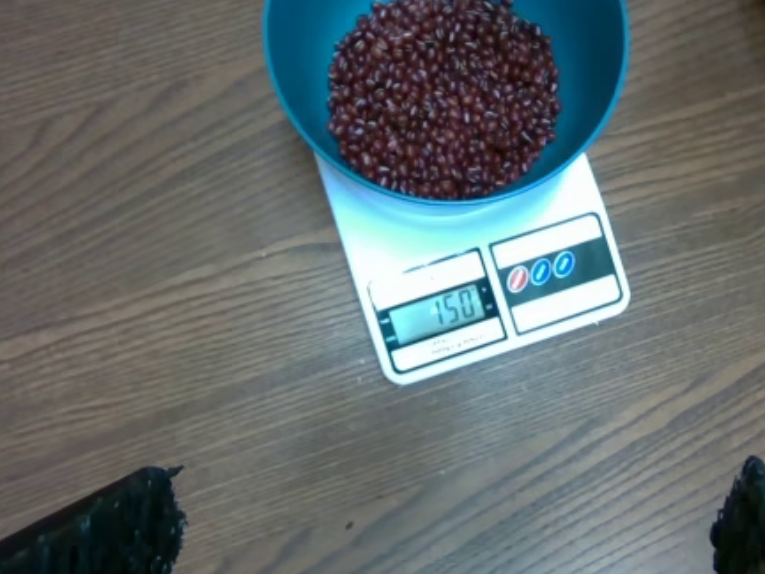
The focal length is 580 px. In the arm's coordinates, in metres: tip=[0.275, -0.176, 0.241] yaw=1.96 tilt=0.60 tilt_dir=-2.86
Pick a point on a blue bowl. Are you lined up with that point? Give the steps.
Blue bowl: pixel (314, 6)
Going straight down, the gripper lands at: (428, 415)
Offset right in the picture ≈ -0.062 m
Offset up in the picture ≈ 0.209 m
Picture right, in the arm's axes = (cos(yaw), sin(yaw)) = (cos(1.96), sin(1.96)) = (-0.379, 0.925)
Picture up, in the arm's axes = (-sin(yaw), cos(yaw)) = (-0.925, -0.379)
Move = offset right * picture right + offset up * picture up = -0.062 * (-0.379, 0.925) + 0.209 * (-0.925, -0.379) = (-0.170, -0.137) m
Goal = tip + move = (0.275, -0.176) + (-0.170, -0.137) = (0.105, -0.313) m
Distance to move = sqrt((-0.170)^2 + (-0.137)^2) = 0.218 m
Lined up (within 0.02 m)? 0.218 >= 0.02, so no
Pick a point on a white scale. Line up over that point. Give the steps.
White scale: pixel (487, 277)
Going straight down, the gripper lands at: (428, 415)
Offset right in the picture ≈ 0.033 m
Offset up in the picture ≈ 0.080 m
Picture right, in the arm's axes = (cos(yaw), sin(yaw)) = (cos(1.96), sin(1.96)) = (-0.379, 0.925)
Picture up, in the arm's axes = (-sin(yaw), cos(yaw)) = (-0.925, -0.379)
Move = offset right * picture right + offset up * picture up = 0.033 * (-0.379, 0.925) + 0.080 * (-0.925, -0.379) = (-0.087, 0.000) m
Goal = tip + move = (0.275, -0.176) + (-0.087, 0.000) = (0.188, -0.176) m
Distance to move = sqrt((-0.087)^2 + 0.000^2) = 0.087 m
Lined up already (within 0.02 m)? 0.087 >= 0.02, so no
